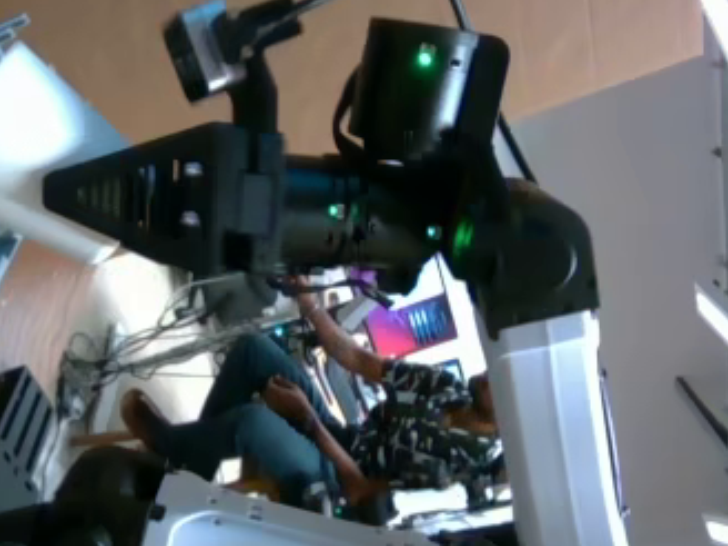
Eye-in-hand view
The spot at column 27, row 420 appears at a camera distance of 59.6 centimetres.
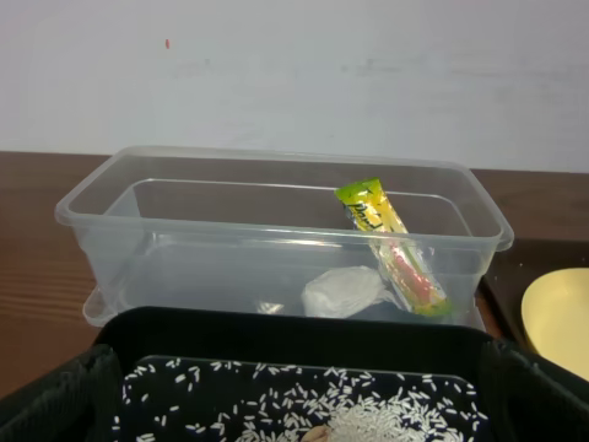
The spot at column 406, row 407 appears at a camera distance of 25.8 centimetres.
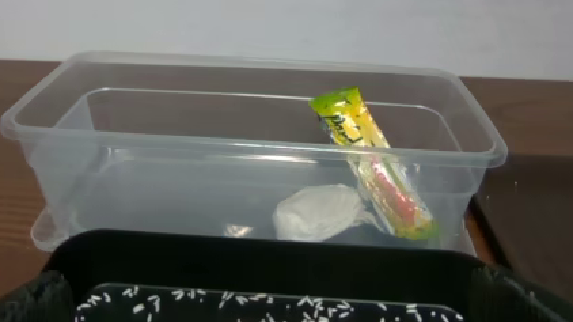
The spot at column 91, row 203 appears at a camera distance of 31.2 centimetres.
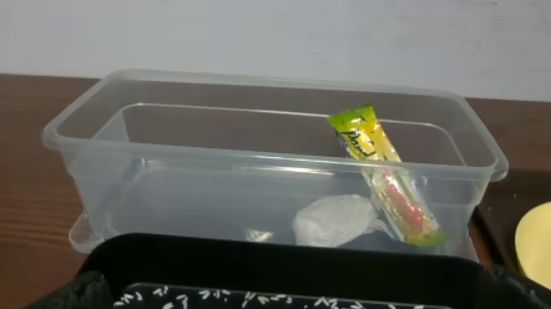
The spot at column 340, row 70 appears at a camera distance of 59.3 centimetres.
